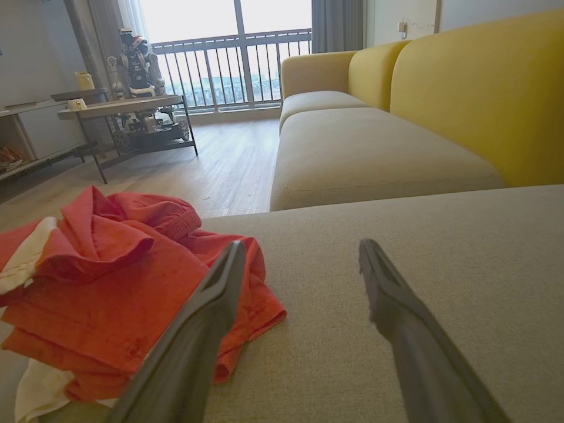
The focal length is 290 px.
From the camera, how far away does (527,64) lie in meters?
0.616

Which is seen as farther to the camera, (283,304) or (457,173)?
(457,173)

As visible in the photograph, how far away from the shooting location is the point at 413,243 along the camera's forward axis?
0.335 m

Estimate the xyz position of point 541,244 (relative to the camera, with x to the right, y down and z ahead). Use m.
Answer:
(0.298, 0.037, 0.301)

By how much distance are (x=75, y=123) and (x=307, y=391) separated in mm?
3019

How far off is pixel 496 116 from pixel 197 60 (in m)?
3.856

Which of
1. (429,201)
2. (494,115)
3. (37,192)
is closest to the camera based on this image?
(429,201)

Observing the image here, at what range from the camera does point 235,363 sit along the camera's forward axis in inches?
8.72

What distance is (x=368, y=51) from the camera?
205.4 centimetres

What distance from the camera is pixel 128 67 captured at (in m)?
2.614

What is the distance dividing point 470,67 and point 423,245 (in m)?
0.807

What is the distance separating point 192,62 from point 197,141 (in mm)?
1526

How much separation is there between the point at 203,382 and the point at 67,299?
190mm

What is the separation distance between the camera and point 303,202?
67.2 centimetres

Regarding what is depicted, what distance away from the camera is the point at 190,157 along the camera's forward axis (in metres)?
2.396

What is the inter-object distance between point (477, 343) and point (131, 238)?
285 mm

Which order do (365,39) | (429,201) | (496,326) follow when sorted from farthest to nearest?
(365,39)
(429,201)
(496,326)

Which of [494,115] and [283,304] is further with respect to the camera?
[494,115]

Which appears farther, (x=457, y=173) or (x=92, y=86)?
(x=92, y=86)

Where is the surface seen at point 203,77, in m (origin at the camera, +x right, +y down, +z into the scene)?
(-1.014, -1.751, 3.862)

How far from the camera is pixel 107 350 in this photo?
17.9 centimetres

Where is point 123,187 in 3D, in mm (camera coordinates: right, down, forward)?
(-1003, -154, 1884)

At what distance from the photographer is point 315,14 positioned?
3327 mm
